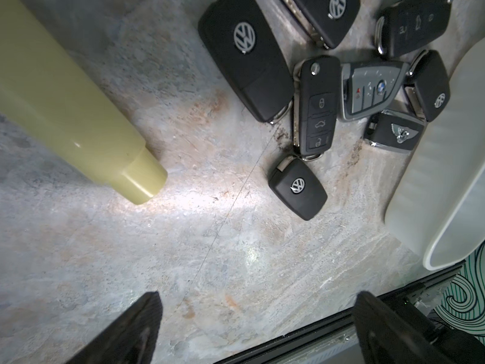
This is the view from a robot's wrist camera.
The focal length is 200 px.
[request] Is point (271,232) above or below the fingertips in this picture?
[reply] Above.
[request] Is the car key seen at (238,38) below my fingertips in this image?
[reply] No.
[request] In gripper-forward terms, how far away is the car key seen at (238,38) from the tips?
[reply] 62 millimetres.
